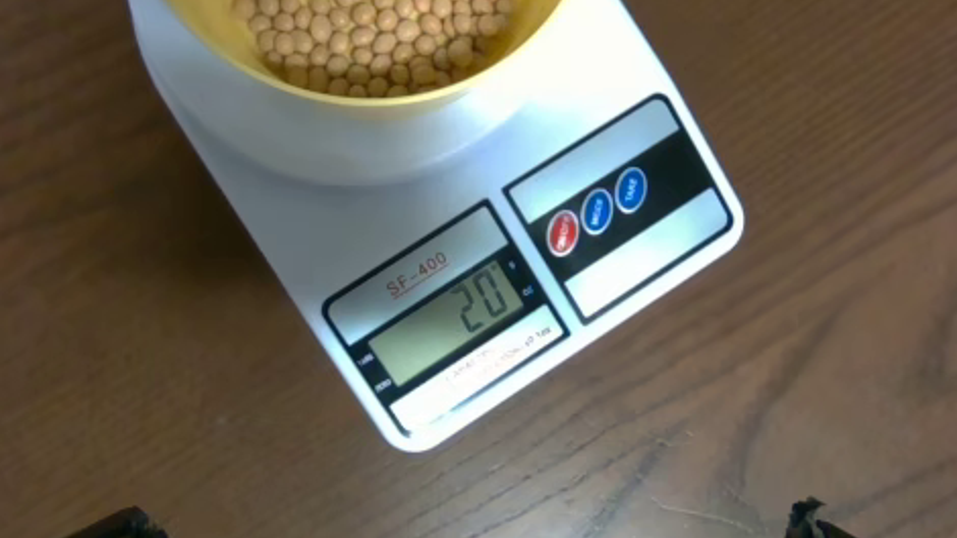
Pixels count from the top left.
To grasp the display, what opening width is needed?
19 millimeters
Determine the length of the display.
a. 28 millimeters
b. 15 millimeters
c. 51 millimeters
c.
